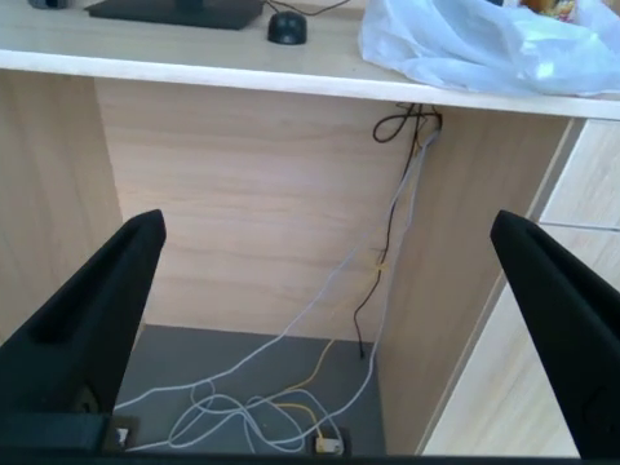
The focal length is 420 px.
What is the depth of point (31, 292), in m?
0.822
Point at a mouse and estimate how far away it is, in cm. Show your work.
Pixel: (288, 23)
Endpoints: (269, 28), (306, 28)
Apparent size = 306 - 269 = 37 px
True size ≈ 4.8 cm
Distance = focal length · true size / apparent size = 420 · 4.8 / 37 = 54.5 cm
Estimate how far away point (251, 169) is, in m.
0.998
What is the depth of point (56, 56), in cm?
45.0
